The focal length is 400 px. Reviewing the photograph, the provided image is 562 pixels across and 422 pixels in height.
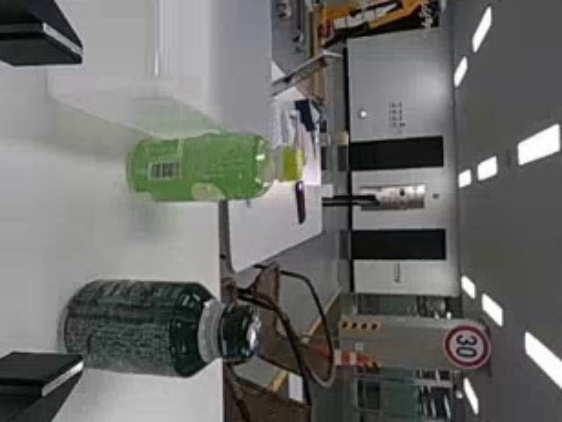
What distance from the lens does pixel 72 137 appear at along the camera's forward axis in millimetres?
283

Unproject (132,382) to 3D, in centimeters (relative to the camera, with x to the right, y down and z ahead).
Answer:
(-13.0, 15.0, 34.3)

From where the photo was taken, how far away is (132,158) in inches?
13.70

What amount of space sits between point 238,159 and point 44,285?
0.539 ft

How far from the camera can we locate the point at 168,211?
412 mm

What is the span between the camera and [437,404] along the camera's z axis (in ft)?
23.164

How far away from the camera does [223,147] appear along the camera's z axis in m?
0.325

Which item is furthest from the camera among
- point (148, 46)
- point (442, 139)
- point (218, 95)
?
point (442, 139)

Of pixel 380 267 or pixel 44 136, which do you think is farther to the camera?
pixel 380 267

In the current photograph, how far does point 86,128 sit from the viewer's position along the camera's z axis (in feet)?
0.980

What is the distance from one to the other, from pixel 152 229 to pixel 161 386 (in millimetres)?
155

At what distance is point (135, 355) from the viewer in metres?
0.252

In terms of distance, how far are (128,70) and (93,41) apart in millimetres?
36

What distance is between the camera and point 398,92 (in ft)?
23.370

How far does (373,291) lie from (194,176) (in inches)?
291.47

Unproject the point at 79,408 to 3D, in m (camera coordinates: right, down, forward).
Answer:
(-0.147, 0.143, 0.285)

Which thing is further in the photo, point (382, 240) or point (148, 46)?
point (382, 240)

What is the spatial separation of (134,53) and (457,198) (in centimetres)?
762.9

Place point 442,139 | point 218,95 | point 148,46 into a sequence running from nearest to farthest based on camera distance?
1. point 148,46
2. point 218,95
3. point 442,139

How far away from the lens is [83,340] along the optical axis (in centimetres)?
26.2

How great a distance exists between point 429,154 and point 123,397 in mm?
7348

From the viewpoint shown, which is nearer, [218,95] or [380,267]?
[218,95]

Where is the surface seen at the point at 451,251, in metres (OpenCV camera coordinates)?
(3.091, 0.727, 7.237)
